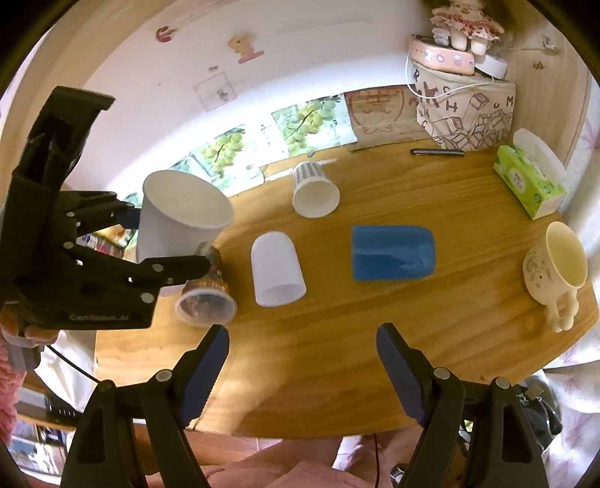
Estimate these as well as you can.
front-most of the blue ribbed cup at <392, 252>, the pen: The blue ribbed cup.
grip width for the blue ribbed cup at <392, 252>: 2.6 inches.
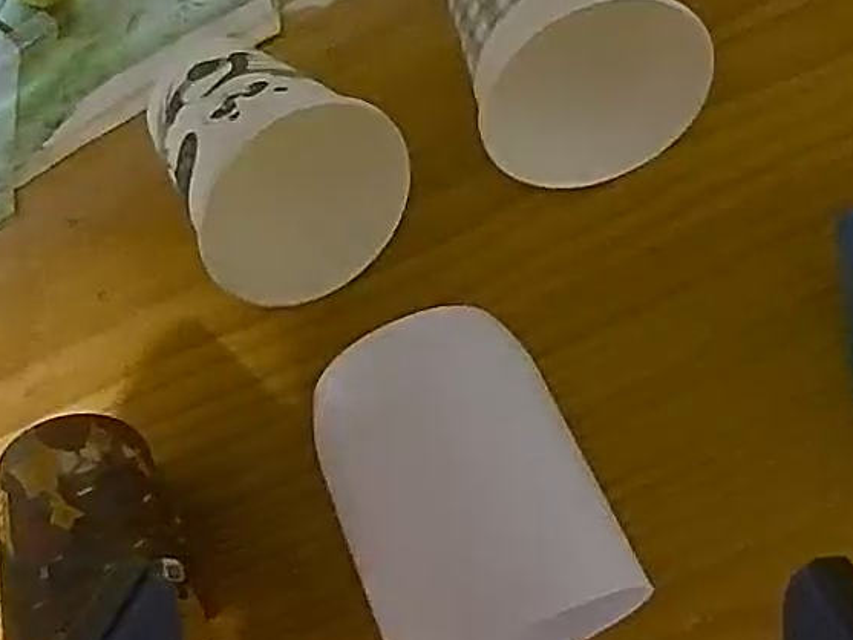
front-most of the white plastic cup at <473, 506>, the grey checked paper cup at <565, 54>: The white plastic cup.
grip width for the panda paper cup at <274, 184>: 2.7 inches.
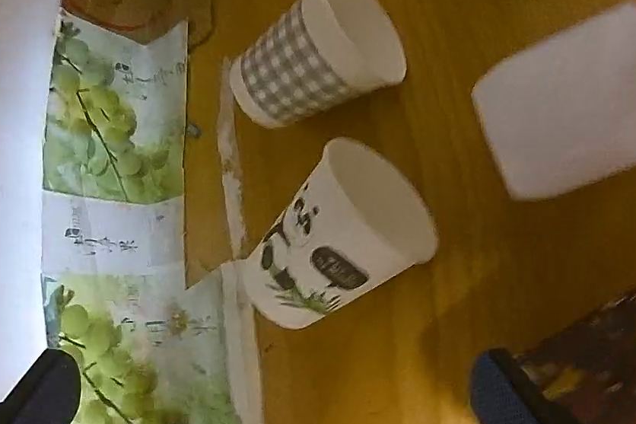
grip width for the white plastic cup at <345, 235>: 2.3 inches.
